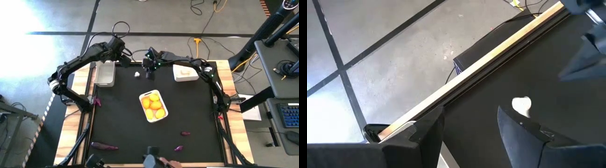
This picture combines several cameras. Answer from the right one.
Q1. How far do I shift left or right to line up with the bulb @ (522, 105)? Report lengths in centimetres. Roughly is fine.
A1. right 12

